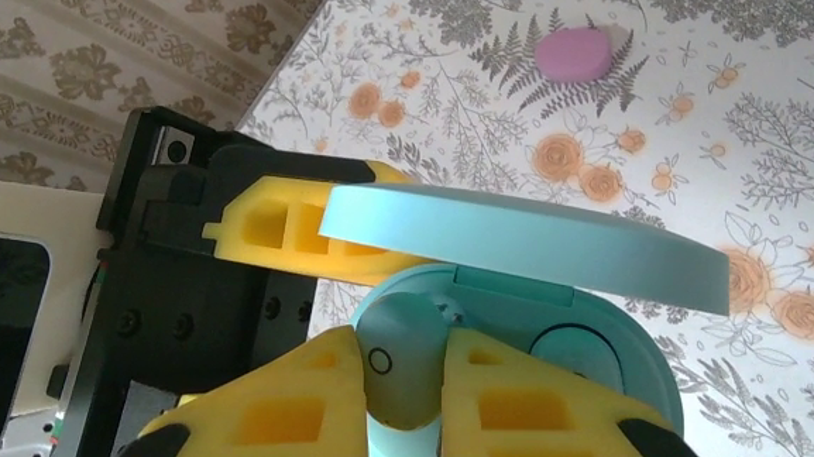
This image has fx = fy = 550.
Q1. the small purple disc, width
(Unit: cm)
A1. 6.0

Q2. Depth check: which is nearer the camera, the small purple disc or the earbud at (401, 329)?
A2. earbud

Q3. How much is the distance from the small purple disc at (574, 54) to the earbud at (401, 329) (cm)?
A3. 39.4

